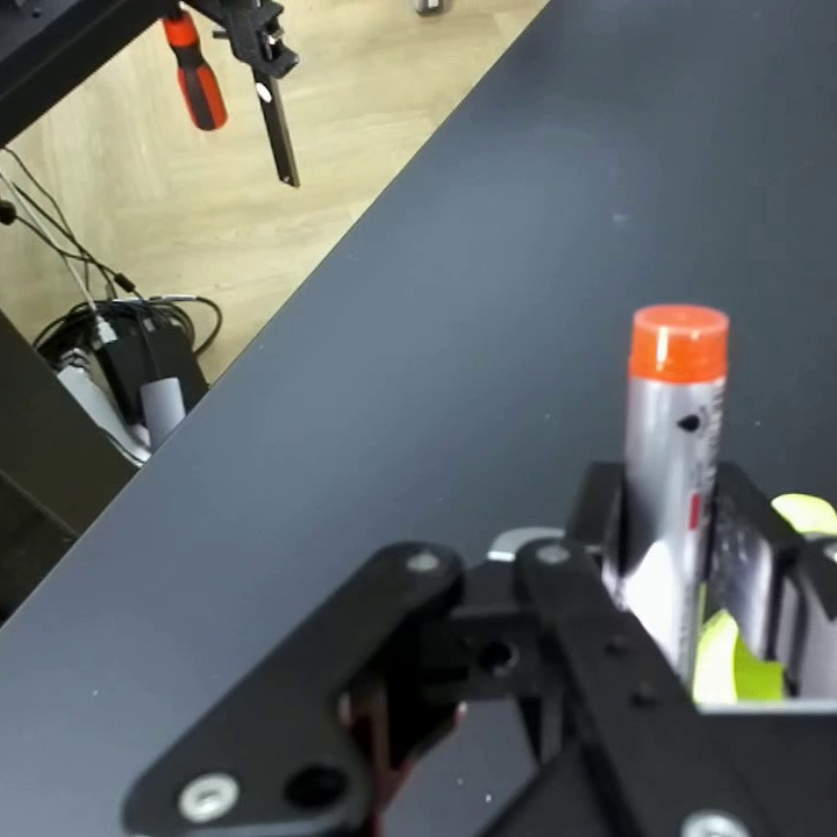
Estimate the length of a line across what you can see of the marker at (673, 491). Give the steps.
True size ≈ 1.6 cm
Edges: (624, 487), (711, 495)
Size in the image = √((711 - 624)² + (495 - 487)²) = 87 px
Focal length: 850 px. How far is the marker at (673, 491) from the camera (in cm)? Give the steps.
Depth = focal length × true size / size in the image = 850 × 1.6 / 87 = 15.6 cm
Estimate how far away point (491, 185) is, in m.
0.479
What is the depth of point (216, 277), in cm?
133.0
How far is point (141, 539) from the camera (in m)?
0.379
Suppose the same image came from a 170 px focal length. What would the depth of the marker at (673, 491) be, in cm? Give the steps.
Depth = focal length × true size / size in the image = 170 × 1.6 / 87 = 3.1 cm
